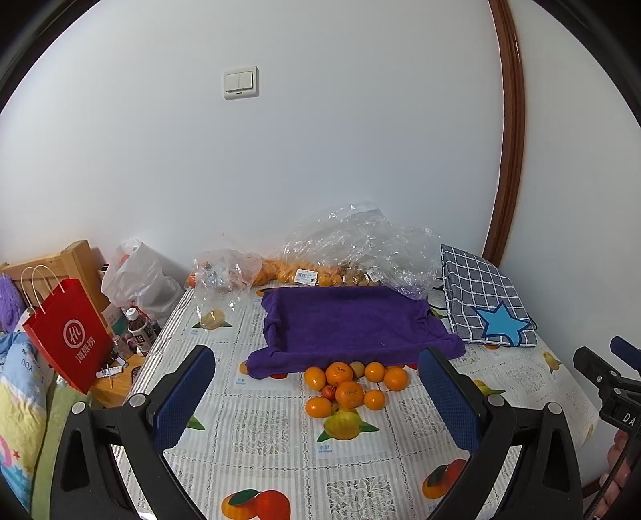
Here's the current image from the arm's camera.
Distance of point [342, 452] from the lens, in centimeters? 26.4 centimeters
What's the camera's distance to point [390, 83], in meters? 0.477 meters
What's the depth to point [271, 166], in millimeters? 588 millimeters
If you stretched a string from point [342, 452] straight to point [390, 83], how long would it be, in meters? 0.786 meters
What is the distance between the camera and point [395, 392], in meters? 0.352 meters
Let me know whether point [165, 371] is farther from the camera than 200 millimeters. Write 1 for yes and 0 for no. 1
